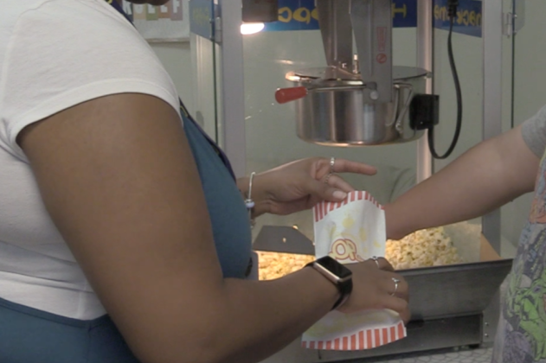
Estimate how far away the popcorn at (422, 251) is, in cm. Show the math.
Endpoints: (385, 256), (456, 248)
Physical span ~ 12.8 cm
Span in the image = sqrt((456 - 385)**2 + (256 - 248)**2) = 71 px
Focal length ~ 850 px
Distance from the camera = focal length * physical span / span in the image = 850 * 12.8 / 71 = 153.2 cm
